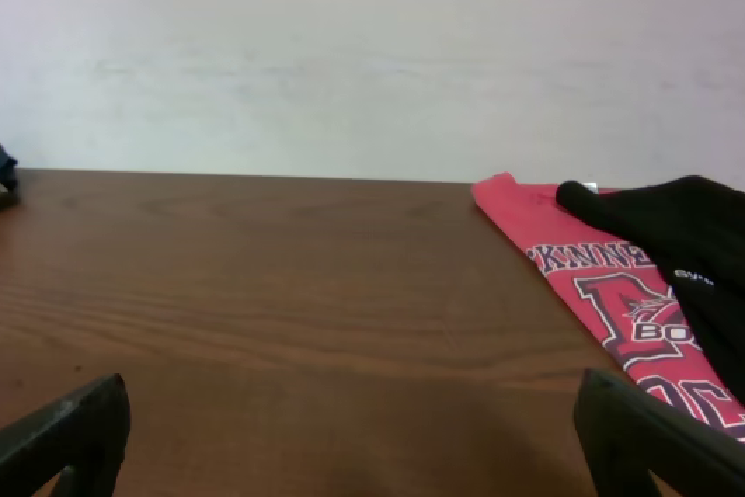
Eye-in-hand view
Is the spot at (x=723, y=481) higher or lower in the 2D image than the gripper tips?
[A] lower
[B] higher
A
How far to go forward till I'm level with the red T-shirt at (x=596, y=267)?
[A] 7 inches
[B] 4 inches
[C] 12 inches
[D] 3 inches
C
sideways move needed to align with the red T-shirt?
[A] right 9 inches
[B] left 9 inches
A
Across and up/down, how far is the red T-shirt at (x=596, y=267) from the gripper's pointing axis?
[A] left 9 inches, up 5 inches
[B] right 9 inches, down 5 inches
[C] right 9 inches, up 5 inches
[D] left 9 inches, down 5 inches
B
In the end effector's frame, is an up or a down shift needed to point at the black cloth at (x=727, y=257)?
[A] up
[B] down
B
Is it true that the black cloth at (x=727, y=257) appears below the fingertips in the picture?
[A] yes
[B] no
B
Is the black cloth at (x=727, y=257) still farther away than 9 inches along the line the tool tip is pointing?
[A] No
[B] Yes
B
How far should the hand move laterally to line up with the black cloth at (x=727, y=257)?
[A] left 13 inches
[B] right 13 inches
B
